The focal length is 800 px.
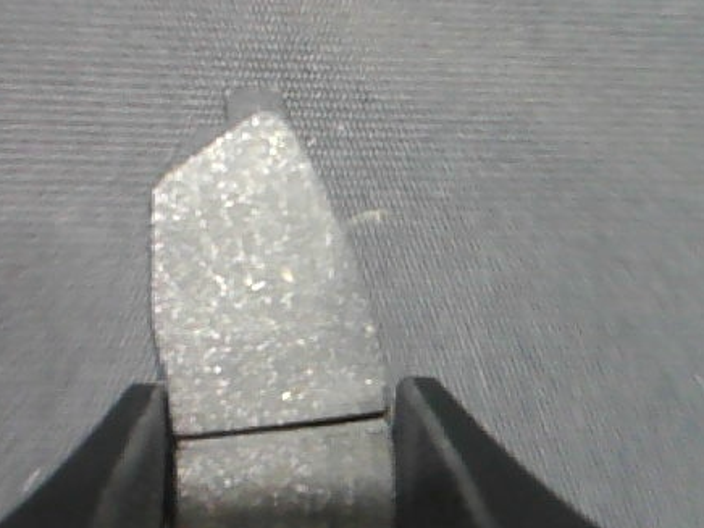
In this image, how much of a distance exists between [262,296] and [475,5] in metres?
0.123

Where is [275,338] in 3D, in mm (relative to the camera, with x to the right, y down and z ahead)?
(-11, 11, 112)

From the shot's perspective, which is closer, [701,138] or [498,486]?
[498,486]

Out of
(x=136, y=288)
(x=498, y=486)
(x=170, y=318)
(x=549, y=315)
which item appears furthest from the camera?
(x=549, y=315)

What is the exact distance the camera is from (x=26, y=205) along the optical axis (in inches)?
6.90

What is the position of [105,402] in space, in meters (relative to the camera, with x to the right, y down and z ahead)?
(-0.055, 0.031, 0.174)

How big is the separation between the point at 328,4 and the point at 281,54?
0.018 m

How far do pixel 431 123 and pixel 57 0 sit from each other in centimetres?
9.5

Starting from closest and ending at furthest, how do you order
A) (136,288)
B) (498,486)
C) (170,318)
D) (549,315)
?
(498,486) < (170,318) < (136,288) < (549,315)

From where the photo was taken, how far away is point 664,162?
0.209m

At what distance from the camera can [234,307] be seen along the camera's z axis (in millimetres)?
113

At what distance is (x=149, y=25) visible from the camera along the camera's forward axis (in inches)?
7.31

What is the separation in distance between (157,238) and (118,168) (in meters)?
0.072

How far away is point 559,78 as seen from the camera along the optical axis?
0.677 feet

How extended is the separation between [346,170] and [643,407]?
91 millimetres

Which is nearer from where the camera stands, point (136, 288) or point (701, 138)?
point (136, 288)

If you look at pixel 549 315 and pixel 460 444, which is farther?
pixel 549 315

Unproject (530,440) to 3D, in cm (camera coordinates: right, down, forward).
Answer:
(4.1, 4.1, 19.4)

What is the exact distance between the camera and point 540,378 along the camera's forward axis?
19.6 centimetres

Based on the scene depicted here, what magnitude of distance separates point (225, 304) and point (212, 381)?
0.011 metres

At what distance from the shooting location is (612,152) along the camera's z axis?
0.679ft

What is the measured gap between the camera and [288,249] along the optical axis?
0.116 m

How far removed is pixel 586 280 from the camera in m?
0.202
